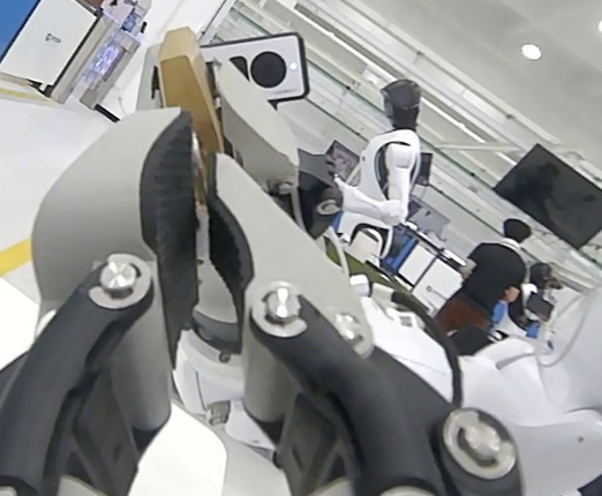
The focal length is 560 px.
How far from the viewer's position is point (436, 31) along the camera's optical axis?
6.009m

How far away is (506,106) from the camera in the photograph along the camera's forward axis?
20.502 feet

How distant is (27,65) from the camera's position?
4.188 m

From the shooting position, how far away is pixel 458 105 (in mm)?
6165

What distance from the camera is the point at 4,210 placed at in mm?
2361

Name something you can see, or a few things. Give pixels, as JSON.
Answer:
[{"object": "padlock", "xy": [178, 77]}]

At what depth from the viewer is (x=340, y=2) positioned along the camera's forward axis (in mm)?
5970

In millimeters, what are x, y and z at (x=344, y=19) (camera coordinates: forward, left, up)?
(5883, -495, 2505)

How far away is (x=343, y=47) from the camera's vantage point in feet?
19.783

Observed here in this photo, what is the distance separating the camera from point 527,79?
6.219m
